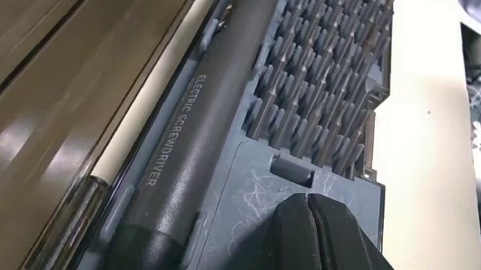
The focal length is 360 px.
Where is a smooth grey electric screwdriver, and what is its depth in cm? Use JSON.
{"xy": [150, 240], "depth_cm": 7.9}
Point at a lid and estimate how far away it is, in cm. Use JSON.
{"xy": [43, 142], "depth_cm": 10.1}
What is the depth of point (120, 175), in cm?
9.6
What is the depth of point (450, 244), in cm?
15.5
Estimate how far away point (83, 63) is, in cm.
11.5
